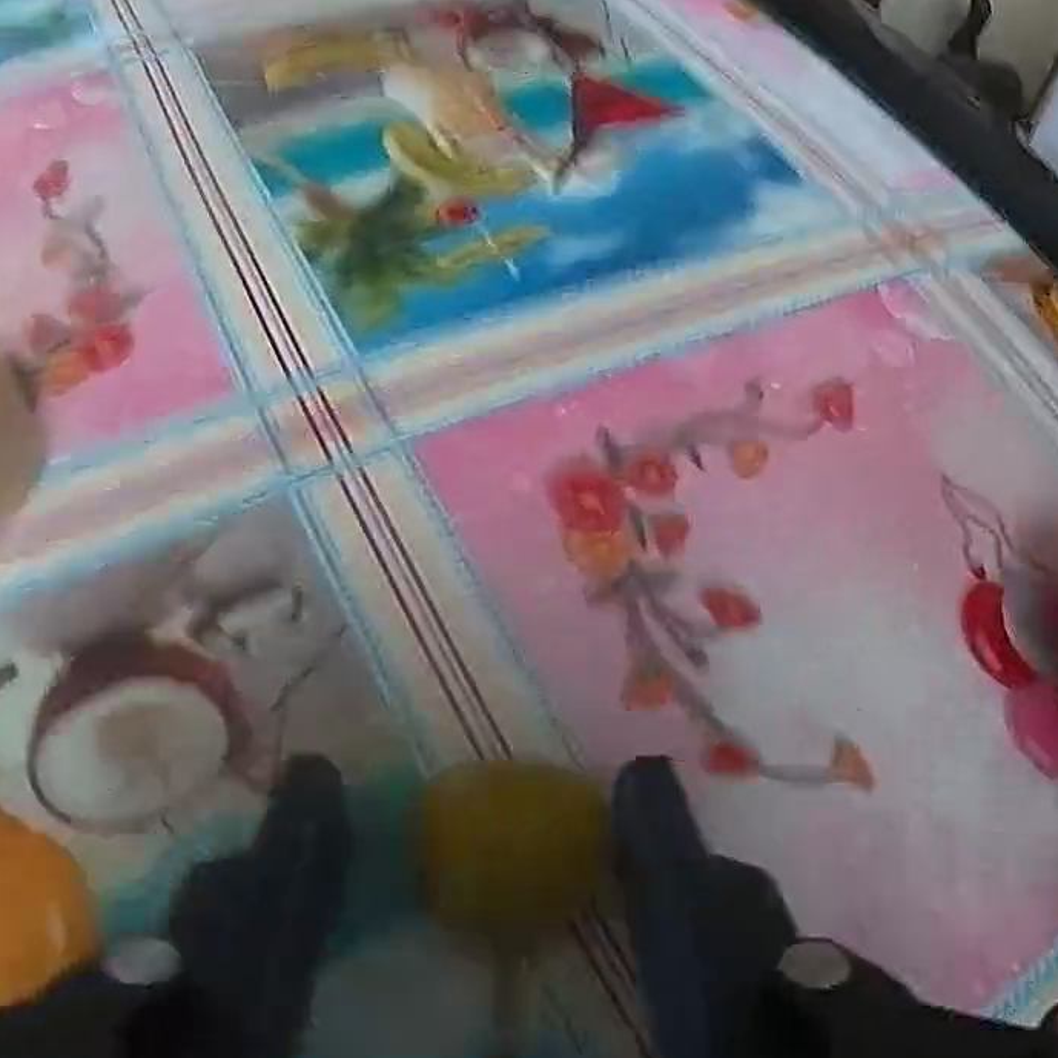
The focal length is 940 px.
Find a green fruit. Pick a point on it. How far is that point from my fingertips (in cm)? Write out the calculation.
Where the fingertips would meet: pixel (471, 786), depth ~ 13.1 cm
Green fruit: pixel (509, 829), depth ~ 10.7 cm
Ahead = object depth - fingertip depth = 10.7 - 13.1 = -2.4 cm
Right of the fingertips ~ 0.4 cm
Down from the fingertips ~ -0.1 cm
Total distance = sqrt(ahead**2 + right**2 + down**2) = sqrt((-2.4)**2 + 0.4**2 + (-0.1)**2) = 2.4 cm
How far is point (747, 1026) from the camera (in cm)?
7.3
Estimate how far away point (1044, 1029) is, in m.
0.065
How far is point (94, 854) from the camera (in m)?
0.118
